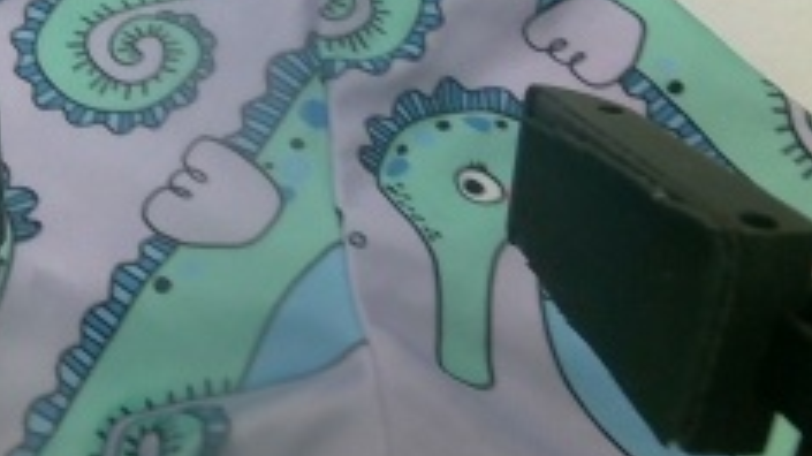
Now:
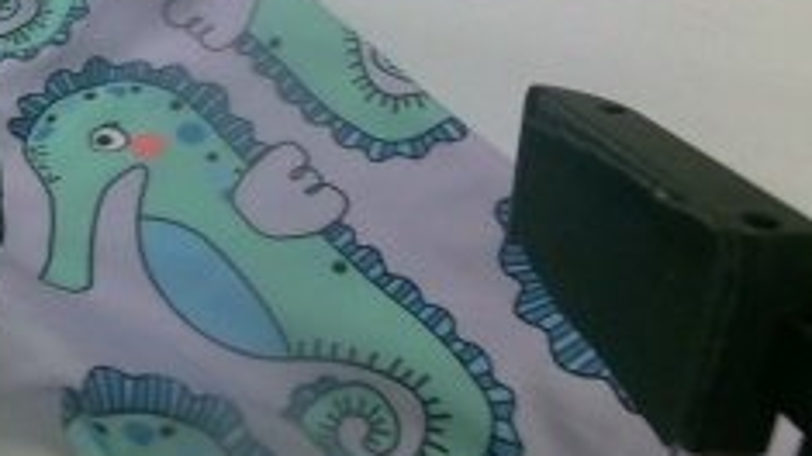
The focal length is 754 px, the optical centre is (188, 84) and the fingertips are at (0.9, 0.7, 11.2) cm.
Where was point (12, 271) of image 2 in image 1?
[406, 352]
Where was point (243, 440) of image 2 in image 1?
out of view
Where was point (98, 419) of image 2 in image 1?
out of view
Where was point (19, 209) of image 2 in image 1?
[392, 269]
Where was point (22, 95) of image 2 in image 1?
[369, 116]
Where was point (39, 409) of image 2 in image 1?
out of view
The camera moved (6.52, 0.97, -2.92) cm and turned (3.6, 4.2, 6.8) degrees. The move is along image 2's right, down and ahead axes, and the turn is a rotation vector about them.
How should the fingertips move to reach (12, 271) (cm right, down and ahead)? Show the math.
In image 1: (406, 352)
Lens distortion: small
Corrected for the turn = (406, 352) rotated by (-3.6, -4.2, -6.8) degrees = (385, 376)
Disparity in x = 385 - 12 = 373 px
Pixels from centre = 385 - 188 = 197 px
Depth = (focal length * move right - pixels from centre * move ahead) / disparity = (754 * 6.52 - 197 * (-2.92)) / 373 = (4916.08 - (-575.24)) / 373 = 5491.32 / 373 = 14.7 cm
Right of the camera = (x - centre x) * depth / focal length = (12 - 188) * 14.7 / 754 = -3.4 cm
Down from the camera = (y - centre y) * depth / focal length = (271 - 84) * 14.7 / 754 = 3.6 cm
From the fingertips = (right, down, depth) - fingertips = (-3.4, 3.6, 14.7) - (0.9, 0.7, 11.2) = (-4.3, 2.9, 3.5) cm
Between the fingers? no
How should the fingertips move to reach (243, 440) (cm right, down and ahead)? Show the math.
In image 1: out of view, so can't triangulate
Depth by eye ≈ 12.2 cm
Right of the camera = (x - centre x) * depth / focal length = (243 - 188) * 12.2 / 754 = 0.9 cm
Down from the camera = (y - centre y) * depth / focal length = (440 - 84) * 12.2 / 754 = 5.8 cm
From the fingertips = (right, down, depth) - fingertips = (0.9, 5.8, 12.2) - (0.9, 0.7, 11.2) = (0.0, 5.1, 1.0) cm
Between the fingers? no
